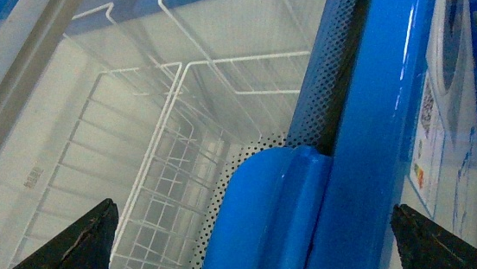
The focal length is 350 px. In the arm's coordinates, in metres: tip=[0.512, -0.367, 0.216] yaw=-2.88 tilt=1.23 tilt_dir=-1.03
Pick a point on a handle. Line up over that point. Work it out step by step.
Handle: at (263, 248)
Spot straight below the gripper: (302, 243)
Error right in the picture: about -0.012 m
Error up in the picture: about -0.002 m
Picture right, in the arm's axes = (cos(yaw), sin(yaw)) = (cos(-2.88), sin(-2.88)) = (-0.966, -0.259)
Picture up, in the arm's axes = (-sin(yaw), cos(yaw)) = (0.259, -0.966)
Move = error right * picture right + error up * picture up = -0.012 * (-0.966, -0.259) + (-0.002) * (0.259, -0.966) = (0.011, 0.005) m
Target = tip + move = (0.512, -0.367) + (0.011, 0.005) = (0.523, -0.362) m
Distance to move = sqrt(0.011^2 + 0.005^2) = 0.012 m
Lined up before moving (within 0.02 m)? 0.012 < 0.02, so yes
